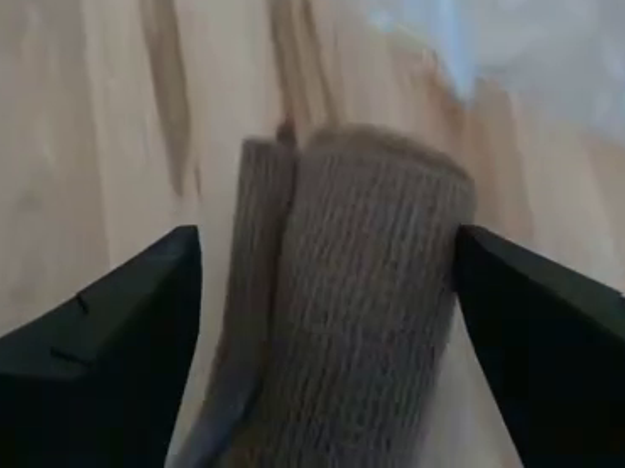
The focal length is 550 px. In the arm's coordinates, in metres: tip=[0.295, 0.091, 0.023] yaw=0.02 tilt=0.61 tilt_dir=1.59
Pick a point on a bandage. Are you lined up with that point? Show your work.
Bandage: at (348, 281)
Spot straight below the gripper: (337, 255)
Offset right in the picture ~ 0.003 m
Offset up in the picture ~ -0.005 m
Picture right, in the arm's axes = (cos(yaw), sin(yaw)) = (cos(0.02), sin(0.02)) = (1.000, 0.020)
Picture up, in the arm's axes = (-sin(yaw), cos(yaw)) = (-0.020, 1.000)
Move = offset right * picture right + offset up * picture up = 0.003 * (1.000, 0.020) + (-0.005) * (-0.020, 1.000) = (0.003, -0.005) m
New position = tip + move = (0.295, 0.091) + (0.003, -0.005) = (0.298, 0.086) m
Length of the move = sqrt(0.003**2 + (-0.005)**2) = 0.006 m
Lined up (within 0.02 m)? 0.006 < 0.02, so yes
